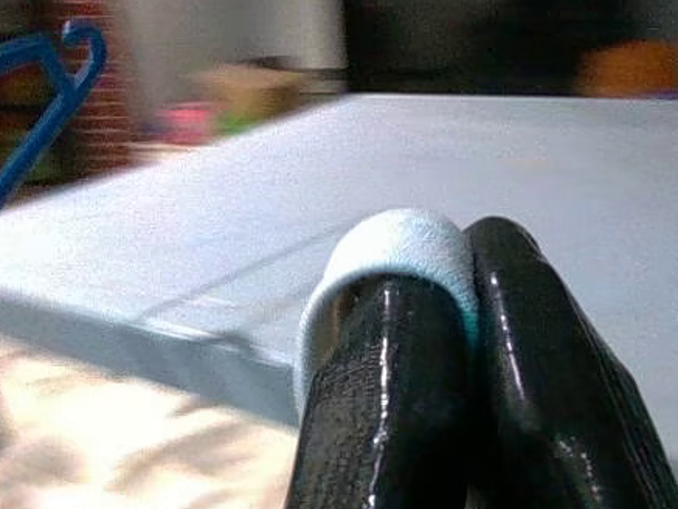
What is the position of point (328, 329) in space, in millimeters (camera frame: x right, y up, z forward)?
(-1, -9, 79)

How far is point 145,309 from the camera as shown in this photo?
34.0 centimetres

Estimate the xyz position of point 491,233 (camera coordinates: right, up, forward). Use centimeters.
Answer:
(2.0, 0.3, 8.1)

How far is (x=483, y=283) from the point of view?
0.07 m

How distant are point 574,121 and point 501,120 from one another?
0.09 metres

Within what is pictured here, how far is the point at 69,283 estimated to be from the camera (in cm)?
38.0

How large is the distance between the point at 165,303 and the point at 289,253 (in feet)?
0.28

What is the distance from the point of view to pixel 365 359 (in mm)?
64

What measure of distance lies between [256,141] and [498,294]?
2.225 feet

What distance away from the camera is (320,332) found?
0.08 meters

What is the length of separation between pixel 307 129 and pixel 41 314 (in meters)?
0.43

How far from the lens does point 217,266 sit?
386 mm

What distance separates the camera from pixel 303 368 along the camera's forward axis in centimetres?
8.2

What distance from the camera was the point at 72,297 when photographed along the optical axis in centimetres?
36.5

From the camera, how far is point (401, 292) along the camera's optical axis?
68 mm

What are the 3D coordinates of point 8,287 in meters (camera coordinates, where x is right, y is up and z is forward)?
(-0.192, -0.019, 0.389)
